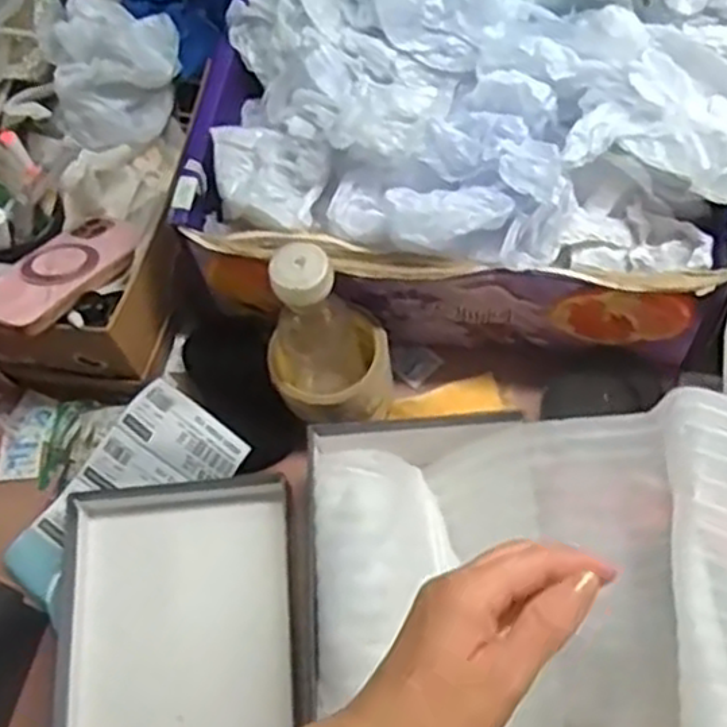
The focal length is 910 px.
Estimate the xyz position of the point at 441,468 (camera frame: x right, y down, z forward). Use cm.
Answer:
(5.8, 7.8, 67.0)

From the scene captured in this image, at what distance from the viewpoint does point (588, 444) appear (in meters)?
0.62

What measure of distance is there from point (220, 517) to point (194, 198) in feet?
0.78

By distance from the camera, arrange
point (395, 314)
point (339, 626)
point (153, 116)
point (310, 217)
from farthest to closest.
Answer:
point (153, 116) → point (395, 314) → point (310, 217) → point (339, 626)

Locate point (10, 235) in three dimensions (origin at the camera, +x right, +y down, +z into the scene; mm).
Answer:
(-274, -99, 723)

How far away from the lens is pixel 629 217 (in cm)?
64.5

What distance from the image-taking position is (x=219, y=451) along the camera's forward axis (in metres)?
0.70

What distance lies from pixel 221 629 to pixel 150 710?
0.238 ft

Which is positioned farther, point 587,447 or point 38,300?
point 38,300

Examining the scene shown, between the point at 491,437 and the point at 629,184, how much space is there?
203 millimetres

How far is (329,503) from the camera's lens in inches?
24.48

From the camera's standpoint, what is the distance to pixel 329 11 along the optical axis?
0.74m

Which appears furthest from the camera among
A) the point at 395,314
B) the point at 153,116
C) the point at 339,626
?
the point at 153,116

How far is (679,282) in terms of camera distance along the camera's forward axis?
616 mm

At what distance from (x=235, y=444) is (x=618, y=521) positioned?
294mm

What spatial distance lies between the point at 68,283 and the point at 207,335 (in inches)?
4.81

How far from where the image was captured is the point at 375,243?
64.9 cm

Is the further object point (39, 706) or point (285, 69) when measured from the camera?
point (285, 69)

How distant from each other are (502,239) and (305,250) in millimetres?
138

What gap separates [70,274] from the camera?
0.70 metres

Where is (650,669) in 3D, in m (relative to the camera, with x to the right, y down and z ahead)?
(0.166, 0.177, 0.519)

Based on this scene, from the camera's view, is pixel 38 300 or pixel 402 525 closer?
pixel 402 525

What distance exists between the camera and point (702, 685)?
450mm
